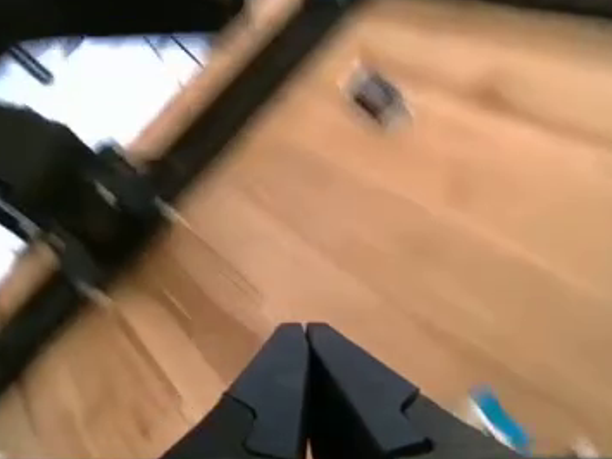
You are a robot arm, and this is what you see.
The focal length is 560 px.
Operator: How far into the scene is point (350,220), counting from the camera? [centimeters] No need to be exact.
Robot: 44cm, roughly.
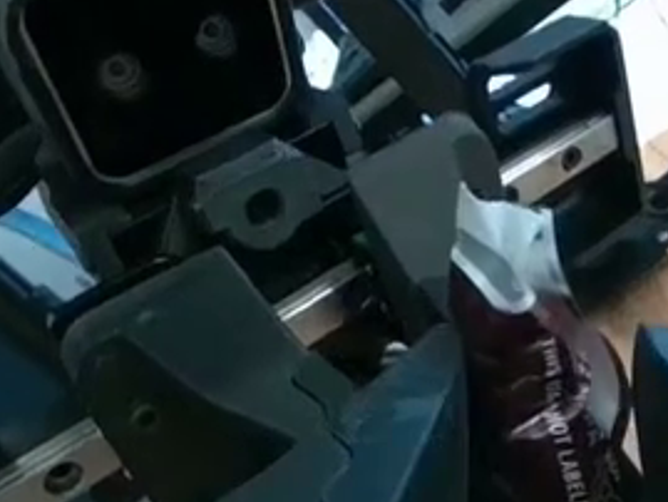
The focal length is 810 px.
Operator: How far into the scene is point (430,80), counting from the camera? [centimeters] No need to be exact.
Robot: 55cm, roughly.
